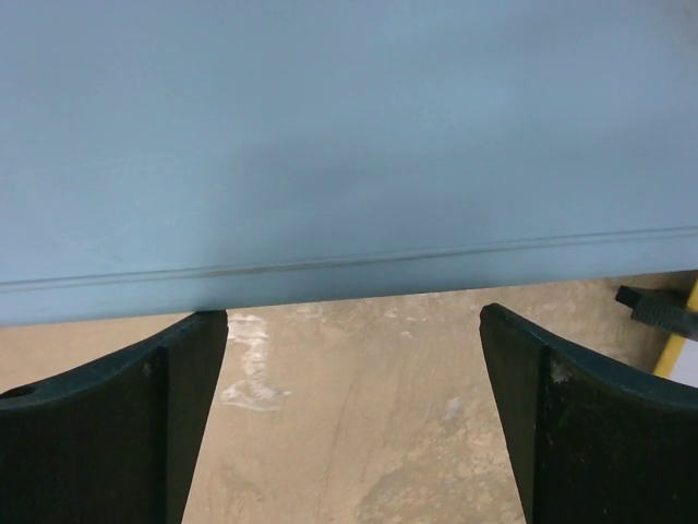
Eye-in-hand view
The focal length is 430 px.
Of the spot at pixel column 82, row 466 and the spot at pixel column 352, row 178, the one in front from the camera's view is the spot at pixel column 82, row 466.
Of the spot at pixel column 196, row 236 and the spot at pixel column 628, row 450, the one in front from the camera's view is the spot at pixel column 628, row 450.
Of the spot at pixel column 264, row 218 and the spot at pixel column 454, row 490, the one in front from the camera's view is the spot at pixel column 264, row 218.
